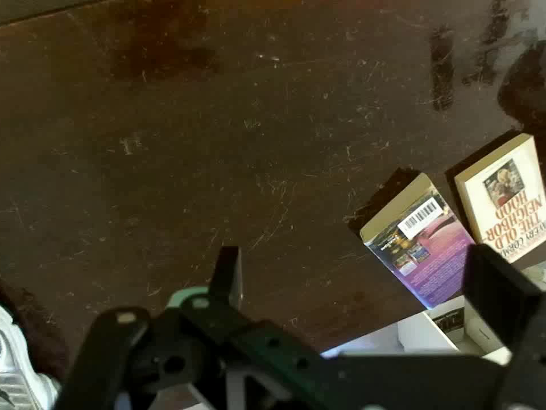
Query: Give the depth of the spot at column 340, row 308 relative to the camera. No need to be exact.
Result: 56 cm.
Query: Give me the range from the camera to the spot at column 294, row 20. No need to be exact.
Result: 39 cm.
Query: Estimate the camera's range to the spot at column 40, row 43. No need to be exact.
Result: 35 cm.
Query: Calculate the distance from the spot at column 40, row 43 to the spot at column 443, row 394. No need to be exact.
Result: 39 cm.
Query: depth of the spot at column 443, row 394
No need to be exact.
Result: 8 cm.
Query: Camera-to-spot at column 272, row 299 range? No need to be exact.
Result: 53 cm.
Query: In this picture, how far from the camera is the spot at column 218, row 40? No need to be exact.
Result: 38 cm.
